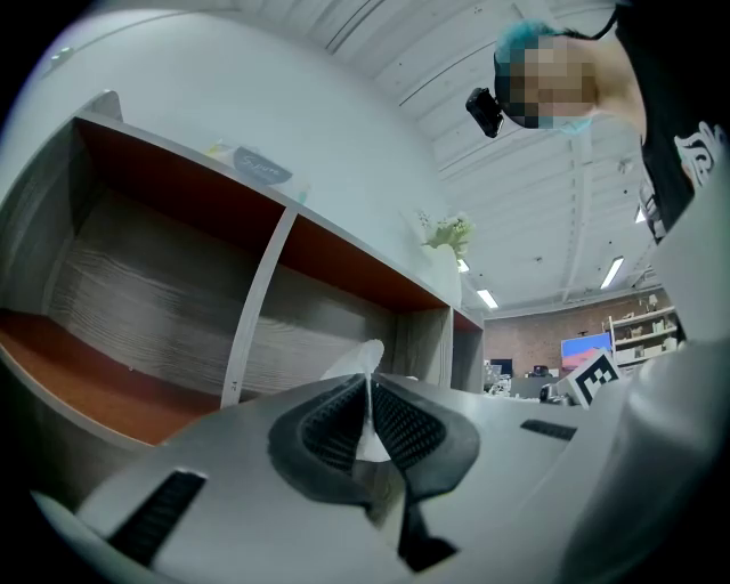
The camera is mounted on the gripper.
(1) Give me the depth of the spot at (x=418, y=160).
[A] 50.4 cm
[B] 76.5 cm
[C] 33.2 cm
[D] 116.1 cm
Solution: B
(2) Camera distance of the spot at (x=293, y=378)?
[A] 23.0 cm
[B] 13.6 cm
Solution: A
(3) Verify: the spot at (x=522, y=284) has smaller depth from the camera than the spot at (x=521, y=252).
[A] No
[B] Yes
Solution: A
(4) Give the depth of the spot at (x=416, y=149) relative to the camera.
[A] 40.8 cm
[B] 81.5 cm
[C] 324.1 cm
[D] 162.5 cm
Solution: B
(5) What distance is there between the spot at (x=522, y=284) and the spot at (x=293, y=378)?
[A] 738.3 cm
[B] 1263.3 cm
[C] 252.2 cm
[D] 431.5 cm
Solution: D
(6) Depth to the spot at (x=465, y=339), please.
[A] 48.3 cm
[B] 102.2 cm
Solution: A
(7) distance camera the spot at (x=228, y=367)
[A] 13.8 cm
[B] 8.9 cm
Solution: B
